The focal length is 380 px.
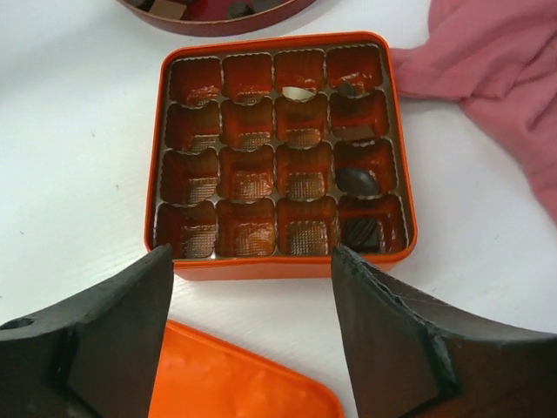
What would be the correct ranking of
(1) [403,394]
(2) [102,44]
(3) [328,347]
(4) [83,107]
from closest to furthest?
(1) [403,394]
(3) [328,347]
(4) [83,107]
(2) [102,44]

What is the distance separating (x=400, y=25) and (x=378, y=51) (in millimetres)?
97

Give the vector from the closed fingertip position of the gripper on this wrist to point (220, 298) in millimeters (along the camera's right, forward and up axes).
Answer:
(-35, 145, -53)

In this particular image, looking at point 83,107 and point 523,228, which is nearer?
point 523,228

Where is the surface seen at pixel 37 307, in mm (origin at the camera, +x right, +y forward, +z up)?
(-202, 300, -83)

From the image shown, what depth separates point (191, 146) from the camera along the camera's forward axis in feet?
1.01

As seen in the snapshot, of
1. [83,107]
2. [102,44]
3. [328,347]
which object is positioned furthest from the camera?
[102,44]

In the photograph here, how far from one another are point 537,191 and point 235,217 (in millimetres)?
235

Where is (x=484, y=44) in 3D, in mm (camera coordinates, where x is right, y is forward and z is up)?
(164, 309, 131)

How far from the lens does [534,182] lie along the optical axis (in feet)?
0.99

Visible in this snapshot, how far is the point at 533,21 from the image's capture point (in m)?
0.31

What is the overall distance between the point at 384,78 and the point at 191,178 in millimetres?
170

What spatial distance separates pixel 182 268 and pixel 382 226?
0.483 ft

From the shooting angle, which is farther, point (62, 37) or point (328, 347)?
point (62, 37)

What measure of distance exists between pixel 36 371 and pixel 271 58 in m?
0.30

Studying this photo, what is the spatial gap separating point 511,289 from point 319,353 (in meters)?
0.15

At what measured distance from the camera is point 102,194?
0.33 meters

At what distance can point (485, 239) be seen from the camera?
29.9cm

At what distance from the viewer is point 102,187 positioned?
13.14 inches

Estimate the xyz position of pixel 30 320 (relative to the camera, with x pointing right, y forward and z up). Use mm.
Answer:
(-52, 75, -23)

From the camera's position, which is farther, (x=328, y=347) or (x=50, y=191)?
(x=50, y=191)

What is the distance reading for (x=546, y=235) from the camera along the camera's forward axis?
29.7 cm

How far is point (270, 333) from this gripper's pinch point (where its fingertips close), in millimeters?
155

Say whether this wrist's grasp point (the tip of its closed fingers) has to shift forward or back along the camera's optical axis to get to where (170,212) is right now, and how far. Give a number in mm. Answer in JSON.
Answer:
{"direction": "forward", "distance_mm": 124}

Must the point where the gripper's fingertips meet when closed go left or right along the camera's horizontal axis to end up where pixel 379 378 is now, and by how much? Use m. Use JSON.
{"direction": "right", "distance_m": 0.036}

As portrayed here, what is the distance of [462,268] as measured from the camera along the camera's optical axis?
0.29 metres

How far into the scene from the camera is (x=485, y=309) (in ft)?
0.93
